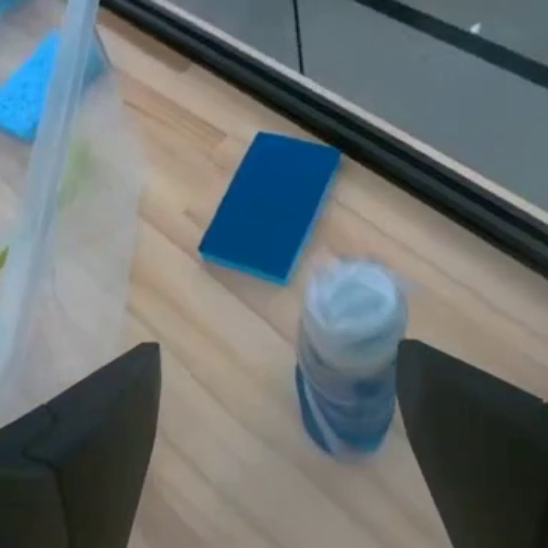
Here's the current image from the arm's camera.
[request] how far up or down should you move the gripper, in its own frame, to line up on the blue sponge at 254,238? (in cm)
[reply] 3.5 centimeters down.
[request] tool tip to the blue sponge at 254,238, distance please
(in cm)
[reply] About 22.4 centimeters.
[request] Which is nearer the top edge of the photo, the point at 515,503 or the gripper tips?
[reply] The gripper tips.
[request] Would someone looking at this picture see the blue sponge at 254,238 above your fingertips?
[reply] Yes.
